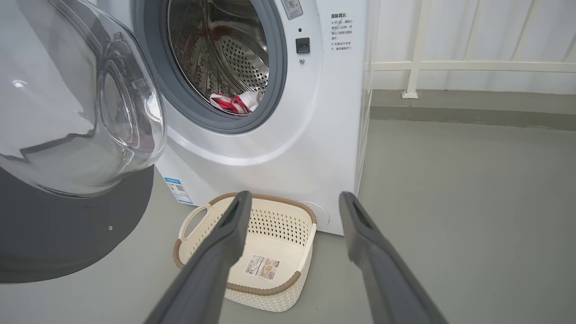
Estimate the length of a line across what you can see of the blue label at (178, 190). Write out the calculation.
True span ≈ 10.7 cm
Endpoints: (170, 177), (186, 203)
Span in pixels = √((186 - 170)² + (203 - 177)²) = 31 px
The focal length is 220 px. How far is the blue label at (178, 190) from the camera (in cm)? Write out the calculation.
Distance = focal length × true span / span in pixels = 220 × 10.7 / 31 = 75.9 cm
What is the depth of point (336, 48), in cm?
32.8
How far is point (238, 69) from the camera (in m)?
0.712
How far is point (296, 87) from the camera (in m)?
0.404
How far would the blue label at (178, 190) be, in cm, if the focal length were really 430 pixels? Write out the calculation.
Distance = focal length × true span / span in pixels = 430 × 10.7 / 31 = 148.4 cm
